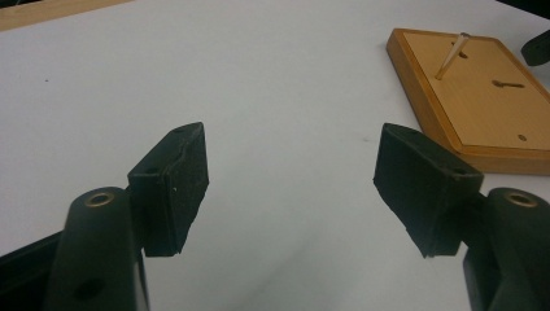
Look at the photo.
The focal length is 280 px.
### What is the depth value of the spot at (402, 285)? Tell me briefly.
The camera is separated from the spot at (402, 285) by 0.161 m.

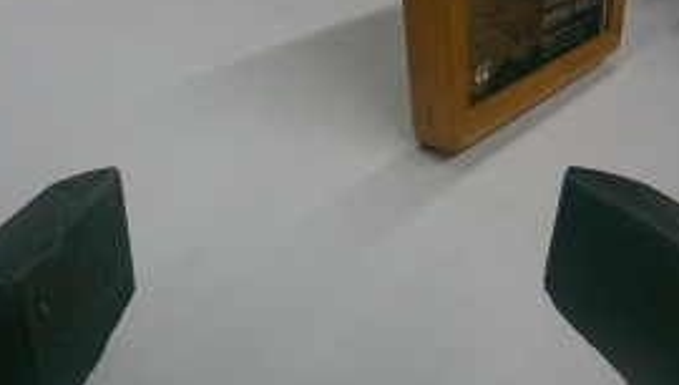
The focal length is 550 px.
### What is the depth value of the spot at (463, 127)? Tell me briefly.
The camera is separated from the spot at (463, 127) by 0.238 m.

